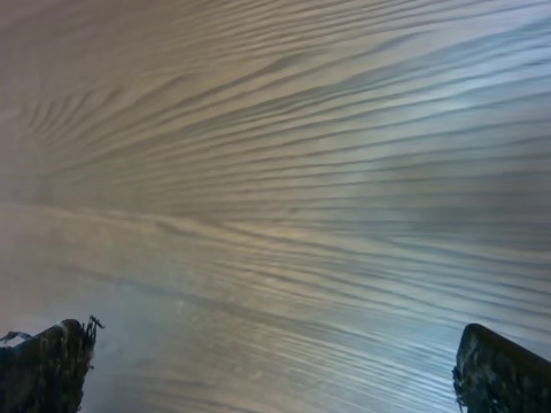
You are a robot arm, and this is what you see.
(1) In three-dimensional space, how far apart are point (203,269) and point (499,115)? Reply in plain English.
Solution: distance from point (203,269) to point (499,115) is roughly 9.8 in
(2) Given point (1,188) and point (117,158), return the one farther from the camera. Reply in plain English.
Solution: Of point (1,188) and point (117,158), the more distant from the viewpoint is point (1,188).
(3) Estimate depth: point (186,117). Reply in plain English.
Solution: The estimated depth of point (186,117) from the camera is 12.1 in.
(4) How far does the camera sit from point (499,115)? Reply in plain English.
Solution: The camera is separated from point (499,115) by 7.6 in.
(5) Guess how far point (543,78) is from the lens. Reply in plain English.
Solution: Point (543,78) has a depth from the camera of 7.1 in.
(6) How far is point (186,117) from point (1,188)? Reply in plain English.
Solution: The distance separating point (186,117) and point (1,188) is roughly 14.4 in.
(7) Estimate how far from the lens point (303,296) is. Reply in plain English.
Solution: The scene depth at point (303,296) is 11.0 in.
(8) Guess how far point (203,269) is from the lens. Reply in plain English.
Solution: The distance between the lens and point (203,269) is 13.0 in.
